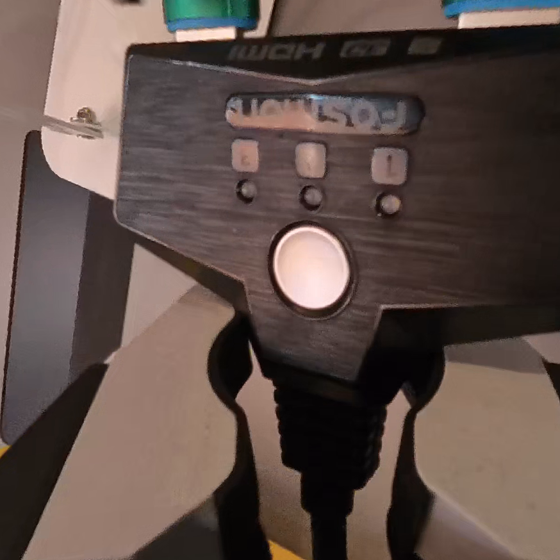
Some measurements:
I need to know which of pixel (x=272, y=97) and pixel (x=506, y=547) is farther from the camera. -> I think pixel (x=272, y=97).
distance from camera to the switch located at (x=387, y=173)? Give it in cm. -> Approximately 7.8 cm.
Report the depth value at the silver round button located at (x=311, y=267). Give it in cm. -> About 8.9 cm.
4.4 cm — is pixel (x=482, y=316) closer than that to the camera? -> No
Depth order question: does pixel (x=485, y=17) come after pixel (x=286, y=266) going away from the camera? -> No
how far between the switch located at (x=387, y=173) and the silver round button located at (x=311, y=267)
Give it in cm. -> I'd say 2.1 cm.
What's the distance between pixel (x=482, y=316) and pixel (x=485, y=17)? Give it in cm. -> Best guess: 4.2 cm.
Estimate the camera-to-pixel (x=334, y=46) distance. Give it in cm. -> I'd say 8.2 cm.
